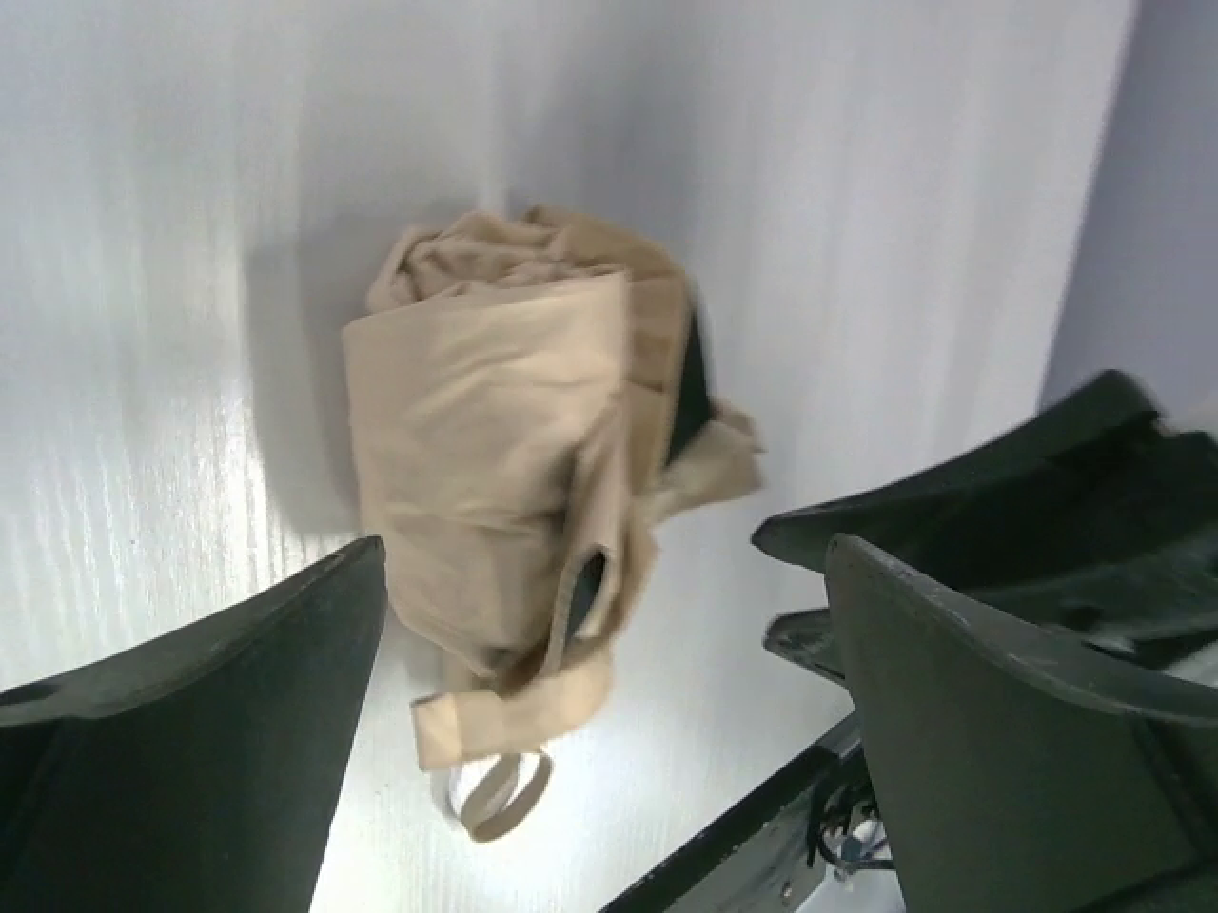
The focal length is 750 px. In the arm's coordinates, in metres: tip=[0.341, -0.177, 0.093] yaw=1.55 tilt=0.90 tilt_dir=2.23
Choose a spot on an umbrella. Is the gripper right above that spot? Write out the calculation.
Umbrella: at (499, 505)
Where the gripper would land: (486, 489)
Error right in the picture ≈ 0.003 m
Error up in the picture ≈ -0.004 m
Picture right, in the arm's axes = (cos(yaw), sin(yaw)) = (cos(1.55), sin(1.55)) = (0.021, 1.000)
Picture up, in the arm's axes = (-sin(yaw), cos(yaw)) = (-1.000, 0.021)
Move = error right × picture right + error up × picture up = 0.003 × (0.021, 1.000) + (-0.004) × (-1.000, 0.021) = (0.004, 0.003) m
Goal = tip + move = (0.341, -0.177) + (0.004, 0.003) = (0.345, -0.174) m
Distance to move = √(0.004² + 0.003²) = 0.005 m
Lined up (within 0.02 m)? 0.005 < 0.02, so yes
